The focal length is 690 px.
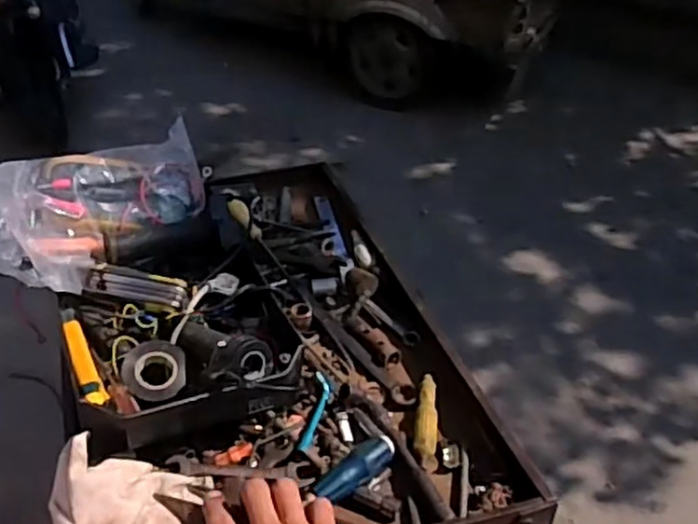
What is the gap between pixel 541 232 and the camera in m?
2.08

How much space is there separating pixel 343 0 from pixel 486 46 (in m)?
0.53

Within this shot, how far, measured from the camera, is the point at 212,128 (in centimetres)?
243.5

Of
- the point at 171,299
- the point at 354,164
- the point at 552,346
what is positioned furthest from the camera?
the point at 354,164

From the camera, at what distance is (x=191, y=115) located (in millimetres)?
2454

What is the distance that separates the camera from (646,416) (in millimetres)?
1512

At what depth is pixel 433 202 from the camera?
2.18m

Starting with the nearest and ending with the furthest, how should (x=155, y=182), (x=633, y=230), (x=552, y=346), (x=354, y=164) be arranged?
(x=155, y=182) → (x=552, y=346) → (x=633, y=230) → (x=354, y=164)

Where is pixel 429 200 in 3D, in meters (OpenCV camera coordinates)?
(0.254, -0.193, 2.193)

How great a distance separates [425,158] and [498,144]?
0.31 m

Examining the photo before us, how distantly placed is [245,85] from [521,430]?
5.664ft

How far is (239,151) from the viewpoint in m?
2.37

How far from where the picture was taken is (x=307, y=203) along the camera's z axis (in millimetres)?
1004

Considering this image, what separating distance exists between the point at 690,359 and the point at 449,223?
0.72 m

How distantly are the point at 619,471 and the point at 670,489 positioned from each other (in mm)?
100

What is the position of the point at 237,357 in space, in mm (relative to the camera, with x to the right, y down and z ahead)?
(-100, 85, 617)

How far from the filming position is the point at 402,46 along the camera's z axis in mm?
2427

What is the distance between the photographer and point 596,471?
56.59 inches

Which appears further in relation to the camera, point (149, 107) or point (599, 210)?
point (149, 107)

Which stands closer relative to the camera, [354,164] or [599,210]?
[599,210]

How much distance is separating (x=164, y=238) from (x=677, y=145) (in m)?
2.16

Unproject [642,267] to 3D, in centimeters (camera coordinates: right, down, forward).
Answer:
(81.0, 1.4, 191.0)
